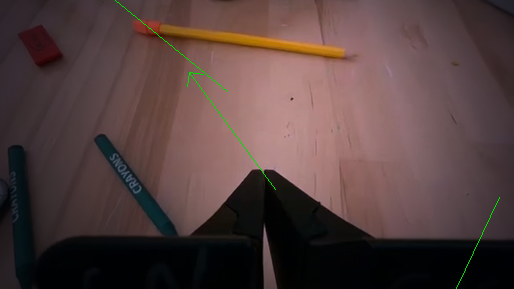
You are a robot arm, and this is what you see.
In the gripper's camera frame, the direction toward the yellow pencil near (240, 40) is up.
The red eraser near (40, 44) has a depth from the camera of 0.22m.
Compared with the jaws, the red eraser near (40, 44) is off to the left.
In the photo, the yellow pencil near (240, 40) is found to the left of the gripper.
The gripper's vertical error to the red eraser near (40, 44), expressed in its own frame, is 0.05m up.
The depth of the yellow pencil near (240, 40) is 0.23m.
